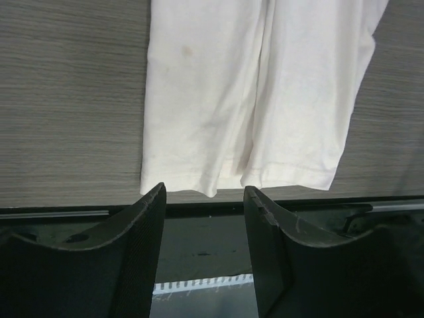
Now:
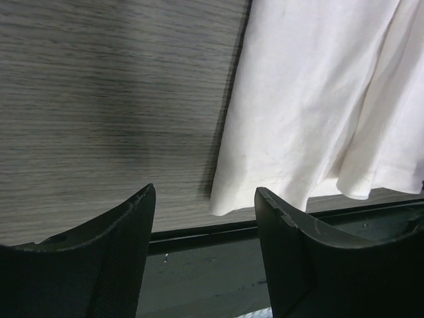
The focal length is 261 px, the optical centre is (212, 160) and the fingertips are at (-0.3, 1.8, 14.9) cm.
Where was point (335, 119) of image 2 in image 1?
[222, 132]
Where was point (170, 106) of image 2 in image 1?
[106, 126]
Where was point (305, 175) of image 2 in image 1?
[208, 171]
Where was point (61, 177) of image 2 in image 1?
[46, 166]
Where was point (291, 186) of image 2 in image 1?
[202, 178]
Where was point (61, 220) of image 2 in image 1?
[48, 192]
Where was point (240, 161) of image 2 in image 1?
[153, 159]
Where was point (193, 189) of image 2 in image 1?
[131, 178]
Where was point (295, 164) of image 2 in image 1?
[203, 163]
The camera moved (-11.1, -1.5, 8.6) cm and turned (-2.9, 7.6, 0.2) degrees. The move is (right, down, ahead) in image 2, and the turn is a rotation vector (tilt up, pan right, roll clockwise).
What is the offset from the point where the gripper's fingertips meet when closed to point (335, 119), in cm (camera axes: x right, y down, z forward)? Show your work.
Same point in image 1: (222, 132)
Lens distortion: small
With the camera's turn undone = (222, 132) rotated by (2.9, -7.6, -0.2) degrees = (187, 118)
Disparity in x = 187 − 335 = -148 px
Pixels from centre = 187 − 212 = -25 px
Depth = (focal length × move right − pixels from centre × move ahead) / disparity = (261 × (-11.1) − (-25) × 8.6) / (-148) = (-2897.1 − (-215)) / (-148) = -2682.1 / (-148) = 18.1 cm
Right of the camera = (x − centre x) × depth / focal length = (335 − 212) × 18.1 / 261 = 8.5 cm
Down from the camera = (y − centre y) × depth / focal length = (119 − 160) × 18.1 / 261 = -2.8 cm
From the fingertips = (right, down, depth) − fingertips = (8.5, -2.8, 18.1) − (-0.3, 1.8, 14.9) = (8.8, -4.6, 3.2) cm
Between the fingers? no
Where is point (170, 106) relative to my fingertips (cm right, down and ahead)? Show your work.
Same point in image 1: (106, 126)
Lens distortion: small
With the camera's turn undone = (106, 126) rotated by (2.9, -7.6, -0.2) degrees = (62, 110)
Disparity in x = 62 − 170 = -108 px
Pixels from centre = 62 − 212 = -150 px
Depth = (focal length × move right − pixels from centre × move ahead) / disparity = (261 × (-11.1) − (-150) × 8.6) / (-108) = (-2897.1 − (-1290)) / (-108) = -1607.1 / (-108) = 14.9 cm
Right of the camera = (x − centre x) × depth / focal length = (170 − 212) × 14.9 / 261 = -2.4 cm
Down from the camera = (y − centre y) × depth / focal length = (106 − 160) × 14.9 / 261 = -3.1 cm
From the fingertips = (right, down, depth) − fingertips = (-2.4, -3.1, 14.9) − (-0.3, 1.8, 14.9) = (-2.1, -4.9, 0.0) cm
Between the fingers? no
